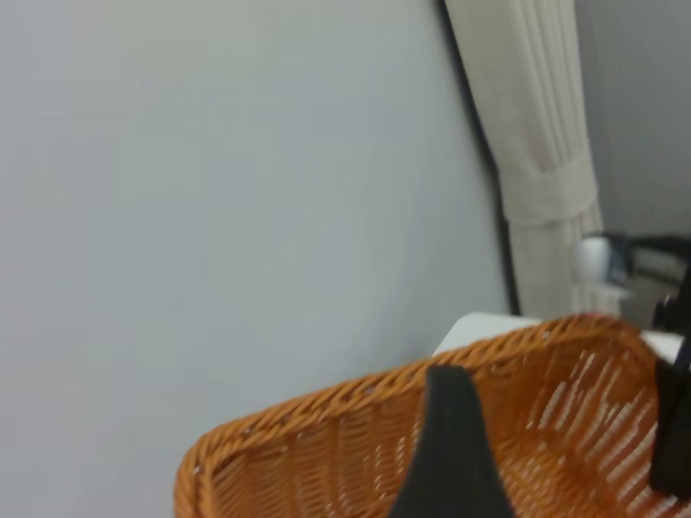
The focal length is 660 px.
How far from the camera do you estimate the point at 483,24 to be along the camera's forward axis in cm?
134.3

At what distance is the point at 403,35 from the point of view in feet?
3.896

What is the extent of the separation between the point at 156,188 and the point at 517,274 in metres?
1.290

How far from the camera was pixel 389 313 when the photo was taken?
1.165m

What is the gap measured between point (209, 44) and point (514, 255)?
1.186 meters

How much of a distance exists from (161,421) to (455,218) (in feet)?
2.830

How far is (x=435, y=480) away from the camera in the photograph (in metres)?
0.088

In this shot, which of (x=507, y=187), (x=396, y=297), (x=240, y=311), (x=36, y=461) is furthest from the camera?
(x=507, y=187)

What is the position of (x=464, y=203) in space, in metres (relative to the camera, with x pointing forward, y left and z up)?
(1.474, -0.250, 0.143)

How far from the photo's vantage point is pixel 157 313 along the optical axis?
712 mm

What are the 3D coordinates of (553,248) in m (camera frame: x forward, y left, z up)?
(1.688, -0.510, 0.048)

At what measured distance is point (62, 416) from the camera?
626mm

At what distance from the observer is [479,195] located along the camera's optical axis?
61.29 inches

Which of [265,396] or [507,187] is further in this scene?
[507,187]

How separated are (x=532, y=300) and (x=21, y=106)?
1.494 m

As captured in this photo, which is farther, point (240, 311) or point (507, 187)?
point (507, 187)

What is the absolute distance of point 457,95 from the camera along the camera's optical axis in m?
1.408

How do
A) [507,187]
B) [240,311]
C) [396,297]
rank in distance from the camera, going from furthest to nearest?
1. [507,187]
2. [396,297]
3. [240,311]

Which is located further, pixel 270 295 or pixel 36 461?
pixel 270 295

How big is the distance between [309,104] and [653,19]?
947 mm

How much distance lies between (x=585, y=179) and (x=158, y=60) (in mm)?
1175

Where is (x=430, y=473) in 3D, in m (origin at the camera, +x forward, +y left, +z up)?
(0.090, -0.010, -0.028)

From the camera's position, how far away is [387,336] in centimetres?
115.9
